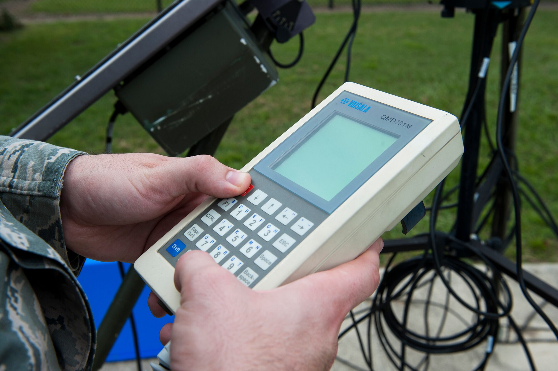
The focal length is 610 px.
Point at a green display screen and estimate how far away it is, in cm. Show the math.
Position in the image: (333, 155)
Endpoints: (286, 177), (384, 132)
Apparent size = sqrt((384 - 286)^2 + (177 - 132)^2) = 108 px
True size ≈ 7.1 cm
Depth = focal length * true size / apparent size = 610 * 7.1 / 108 = 40.1 cm
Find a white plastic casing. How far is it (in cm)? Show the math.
Position in the image: (352, 211)
Endpoints: (160, 296), (462, 140)
Apparent size = sqrt((462 - 160)^2 + (296 - 140)^2) = 340 px
True size ≈ 20.1 cm
Depth = focal length * true size / apparent size = 610 * 20.1 / 340 = 36.1 cm
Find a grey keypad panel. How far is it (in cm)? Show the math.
Position in the image: (249, 229)
Endpoints: (161, 254), (322, 211)
Apparent size = sqrt((322 - 161)^2 + (254 - 211)^2) = 167 px
True size ≈ 10.5 cm
Depth = focal length * true size / apparent size = 610 * 10.5 / 167 = 38.4 cm
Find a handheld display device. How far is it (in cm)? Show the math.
Position in the image: (317, 191)
Endpoints: (149, 285), (453, 116)
Apparent size = sqrt((453 - 149)^2 + (285 - 116)^2) = 348 px
True size ≈ 21.6 cm
Depth = focal length * true size / apparent size = 610 * 21.6 / 348 = 37.9 cm
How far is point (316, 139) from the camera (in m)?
0.418
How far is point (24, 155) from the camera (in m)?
0.404
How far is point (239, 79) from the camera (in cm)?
49.3
